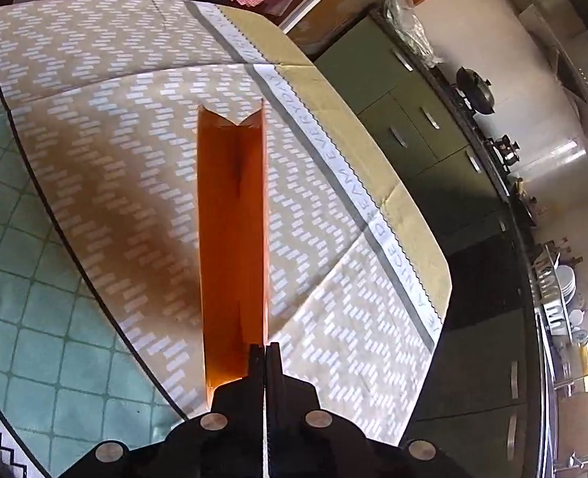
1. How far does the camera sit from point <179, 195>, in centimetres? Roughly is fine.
22 centimetres.
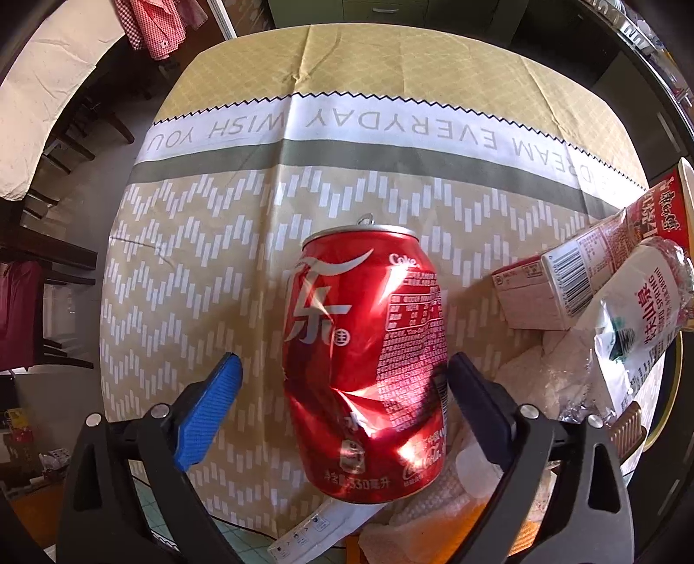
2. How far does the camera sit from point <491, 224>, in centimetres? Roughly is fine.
15 centimetres.
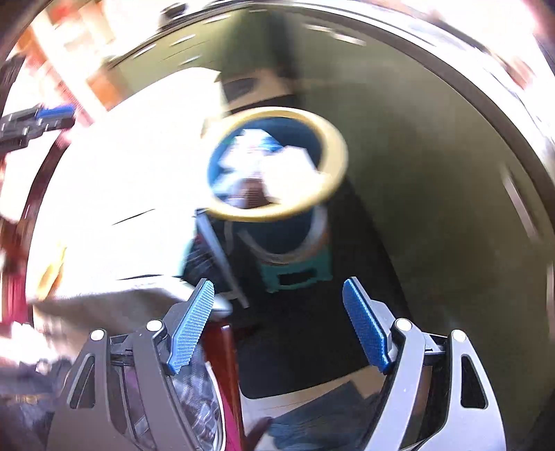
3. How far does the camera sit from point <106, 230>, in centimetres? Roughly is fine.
23 centimetres.
